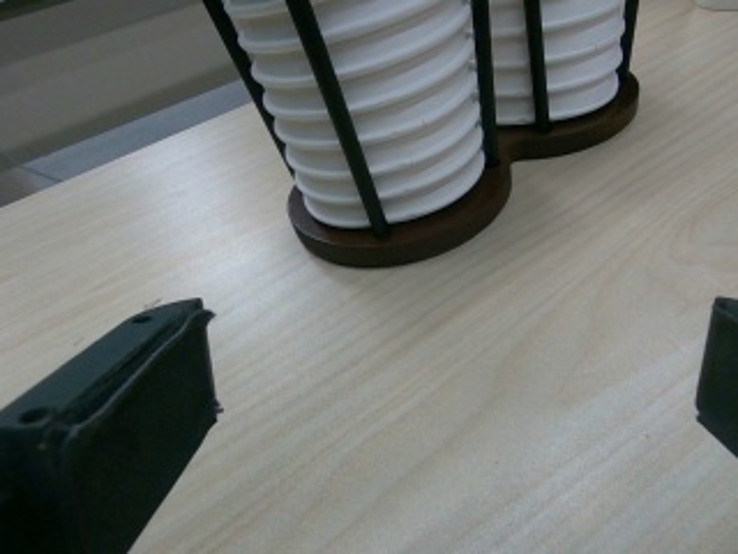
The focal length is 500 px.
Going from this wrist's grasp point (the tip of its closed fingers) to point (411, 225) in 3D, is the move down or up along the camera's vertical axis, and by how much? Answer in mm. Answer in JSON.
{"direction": "up", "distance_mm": 29}

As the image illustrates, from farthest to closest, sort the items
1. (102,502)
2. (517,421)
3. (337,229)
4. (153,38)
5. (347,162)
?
(153,38)
(337,229)
(347,162)
(517,421)
(102,502)

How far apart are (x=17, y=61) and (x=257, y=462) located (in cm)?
150.1

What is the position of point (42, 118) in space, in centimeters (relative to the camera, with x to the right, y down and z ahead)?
(-82.8, -40.4, 135.5)

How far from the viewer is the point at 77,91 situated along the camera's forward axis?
1.348m

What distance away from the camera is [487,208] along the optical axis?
0.203 metres

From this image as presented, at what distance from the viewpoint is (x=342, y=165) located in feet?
0.616

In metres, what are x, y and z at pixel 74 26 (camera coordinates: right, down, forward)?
(-0.707, -0.606, 1.277)

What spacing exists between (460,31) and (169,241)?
174 mm

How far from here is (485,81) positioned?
0.199 meters

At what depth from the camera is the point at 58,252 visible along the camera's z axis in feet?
0.930

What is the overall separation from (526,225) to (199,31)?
1419mm

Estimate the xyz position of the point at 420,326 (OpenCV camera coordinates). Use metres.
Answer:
(0.019, 0.018, 0.177)

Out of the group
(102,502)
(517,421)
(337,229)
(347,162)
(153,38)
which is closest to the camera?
(102,502)

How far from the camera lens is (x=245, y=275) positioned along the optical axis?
22.6cm

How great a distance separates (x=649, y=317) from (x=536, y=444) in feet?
0.194

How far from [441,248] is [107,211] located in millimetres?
214

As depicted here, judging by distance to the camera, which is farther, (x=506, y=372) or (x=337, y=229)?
(x=337, y=229)

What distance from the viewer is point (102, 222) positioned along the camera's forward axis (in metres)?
0.298

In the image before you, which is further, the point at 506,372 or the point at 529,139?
the point at 529,139

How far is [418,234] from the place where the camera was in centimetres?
19.7

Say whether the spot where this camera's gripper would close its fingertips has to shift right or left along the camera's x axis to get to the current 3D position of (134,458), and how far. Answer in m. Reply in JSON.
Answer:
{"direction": "left", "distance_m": 0.051}

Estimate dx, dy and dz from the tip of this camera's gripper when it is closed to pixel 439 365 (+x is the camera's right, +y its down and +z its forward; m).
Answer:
(0.003, 0.021, 0.050)

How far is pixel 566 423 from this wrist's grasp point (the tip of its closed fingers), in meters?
0.053

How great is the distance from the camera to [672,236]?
0.177 metres

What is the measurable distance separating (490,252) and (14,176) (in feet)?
5.124

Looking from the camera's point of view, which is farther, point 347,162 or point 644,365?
point 347,162
